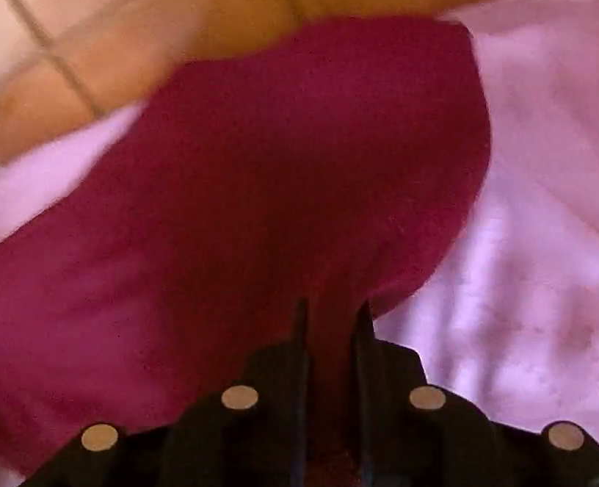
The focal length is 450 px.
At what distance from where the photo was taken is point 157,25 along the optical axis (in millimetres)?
539

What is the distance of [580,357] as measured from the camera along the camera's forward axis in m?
0.19

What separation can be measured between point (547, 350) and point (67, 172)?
62.3 cm

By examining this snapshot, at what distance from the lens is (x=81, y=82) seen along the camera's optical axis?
24.96 inches

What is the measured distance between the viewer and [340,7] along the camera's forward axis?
0.48m

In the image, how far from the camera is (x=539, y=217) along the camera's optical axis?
24.6 cm

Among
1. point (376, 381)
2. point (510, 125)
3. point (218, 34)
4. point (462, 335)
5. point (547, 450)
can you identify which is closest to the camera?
point (547, 450)

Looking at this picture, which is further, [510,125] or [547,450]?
[510,125]

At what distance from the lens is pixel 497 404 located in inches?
7.73

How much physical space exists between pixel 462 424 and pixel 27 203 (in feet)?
2.29

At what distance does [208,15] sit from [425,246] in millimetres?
485

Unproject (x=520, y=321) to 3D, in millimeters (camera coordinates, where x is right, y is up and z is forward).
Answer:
(116, -44, 215)

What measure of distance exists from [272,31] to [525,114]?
0.35 meters

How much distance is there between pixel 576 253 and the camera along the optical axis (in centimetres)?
22.0

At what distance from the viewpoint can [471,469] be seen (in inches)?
2.34

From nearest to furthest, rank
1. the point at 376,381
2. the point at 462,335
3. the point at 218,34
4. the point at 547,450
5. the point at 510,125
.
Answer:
the point at 547,450, the point at 376,381, the point at 462,335, the point at 510,125, the point at 218,34

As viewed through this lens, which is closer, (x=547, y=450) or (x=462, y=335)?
(x=547, y=450)

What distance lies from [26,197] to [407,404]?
2.332 ft

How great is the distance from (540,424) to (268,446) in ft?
0.55

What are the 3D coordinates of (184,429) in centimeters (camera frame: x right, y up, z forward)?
(-2.1, -3.3, 7.3)

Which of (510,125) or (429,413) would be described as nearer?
(429,413)

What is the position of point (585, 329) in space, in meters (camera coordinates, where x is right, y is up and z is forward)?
(0.146, -0.048, 0.195)

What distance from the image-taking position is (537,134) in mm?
283
